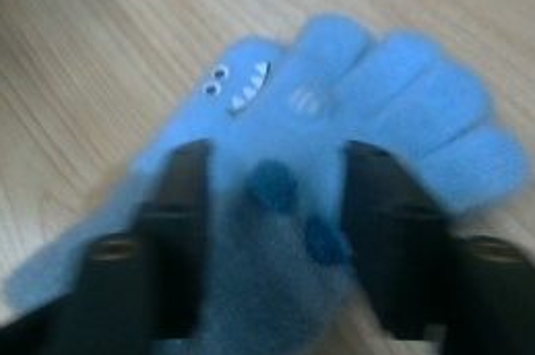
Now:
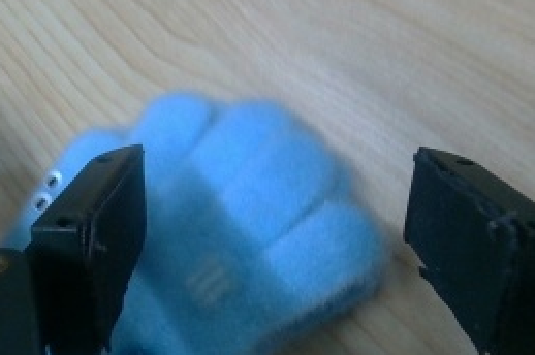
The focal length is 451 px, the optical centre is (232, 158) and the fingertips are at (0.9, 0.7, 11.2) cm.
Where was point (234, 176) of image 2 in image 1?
[400, 90]
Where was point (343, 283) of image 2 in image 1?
[498, 189]
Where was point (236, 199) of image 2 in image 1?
[401, 109]
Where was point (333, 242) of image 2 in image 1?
[492, 156]
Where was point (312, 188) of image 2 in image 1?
[471, 113]
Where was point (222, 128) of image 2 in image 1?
[384, 51]
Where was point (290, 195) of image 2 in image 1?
[451, 114]
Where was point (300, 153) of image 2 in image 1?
[461, 83]
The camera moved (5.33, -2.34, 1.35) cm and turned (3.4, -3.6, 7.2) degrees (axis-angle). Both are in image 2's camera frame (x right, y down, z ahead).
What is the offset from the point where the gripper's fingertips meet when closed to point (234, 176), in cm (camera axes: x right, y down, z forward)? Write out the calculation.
In image 1: (400, 90)
Lens distortion: small
With the camera's turn undone = (400, 90) rotated by (-3.4, 3.6, -7.2) degrees = (423, 93)
Parallax in x = 423 − 234 = 189 px
Pixels from centre = 423 − 232 = 191 px
Depth = (focal length × move right − pixels from centre × move ahead) ÷ parallax = (451 × 5.33 − 191 × 1.35) ÷ 189 = (2403.83 − 257.85) ÷ 189 = 2145.98 ÷ 189 = 11.4 cm
Right of the camera = (x − centre x) × depth ÷ focal length = (234 − 232) × 11.4 ÷ 451 = 0.1 cm
Down from the camera = (y − centre y) × depth ÷ focal length = (176 − 158) × 11.4 ÷ 451 = 0.5 cm
Offset = (right, down, depth) − fingertips = (0.1, 0.5, 11.4) − (0.9, 0.7, 11.2) = (-0.8, -0.2, 0.2) cm
Would the fingertips close on that exact spot? yes
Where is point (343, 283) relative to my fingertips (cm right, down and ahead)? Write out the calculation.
In image 1: (498, 189)
Lens distortion: small
With the camera's turn undone = (498, 189) rotated by (-3.4, 3.6, -7.2) degrees = (542, 181)
Parallax in x = 542 − 343 = 199 px
Pixels from centre = 542 − 232 = 310 px
Depth = (focal length × move right − pixels from centre × move ahead) ÷ parallax = (451 × 5.33 − 310 × 1.35) ÷ 199 = (2403.83 − 418.5) ÷ 199 = 1985.33 ÷ 199 = 10.0 cm
Right of the camera = (x − centre x) × depth ÷ focal length = (343 − 232) × 10.0 ÷ 451 = 2.5 cm
Down from the camera = (y − centre y) × depth ÷ focal length = (283 − 158) × 10.0 ÷ 451 = 2.8 cm
Offset = (right, down, depth) − fingertips = (2.5, 2.8, 10.0) − (0.9, 0.7, 11.2) = (1.6, 2.1, -1.2) cm
Would the fingertips close on that exact spot? maybe
